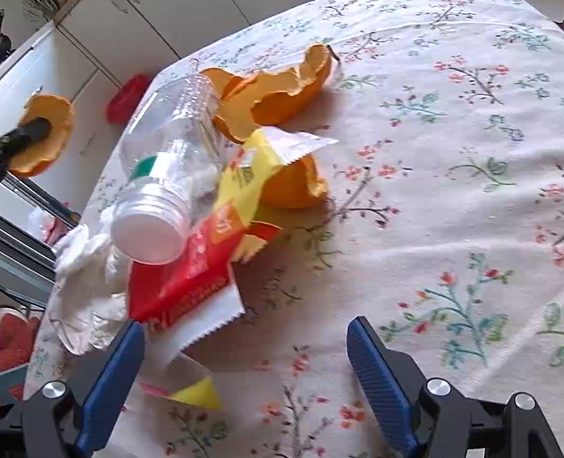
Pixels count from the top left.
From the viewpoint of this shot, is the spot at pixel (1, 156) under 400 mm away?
Yep.
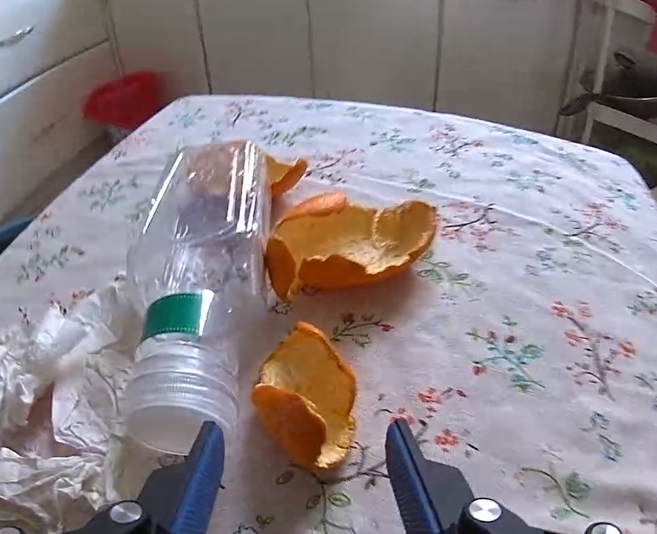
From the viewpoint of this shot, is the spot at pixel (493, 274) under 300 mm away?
Yep.
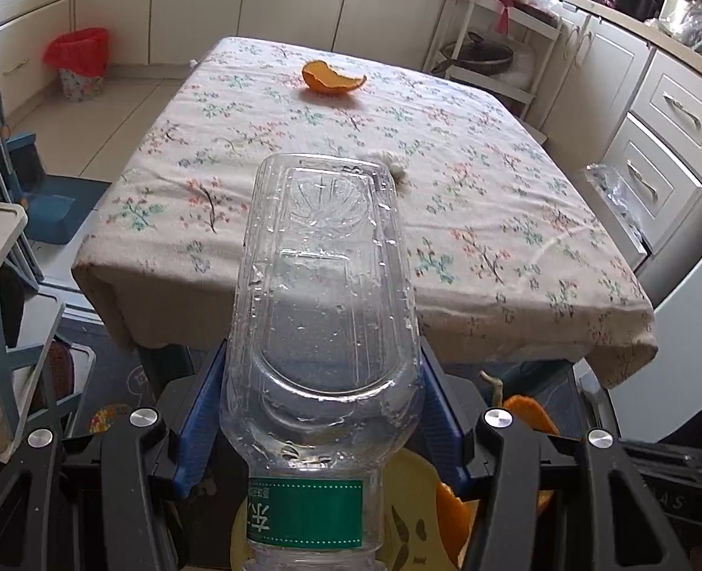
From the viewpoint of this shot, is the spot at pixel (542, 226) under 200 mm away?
Nope.
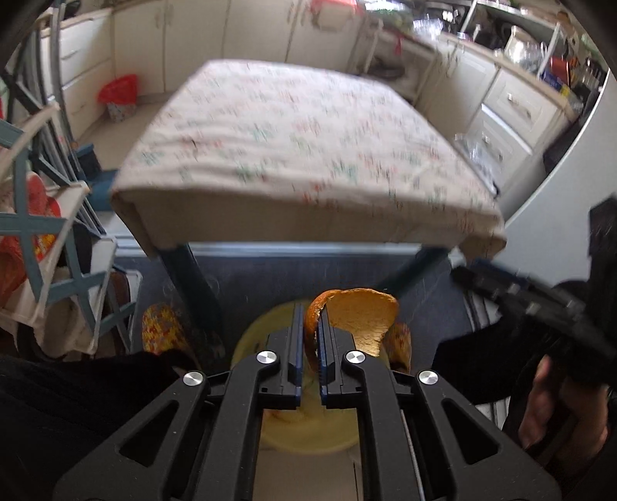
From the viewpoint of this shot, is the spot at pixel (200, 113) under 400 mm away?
Yep.
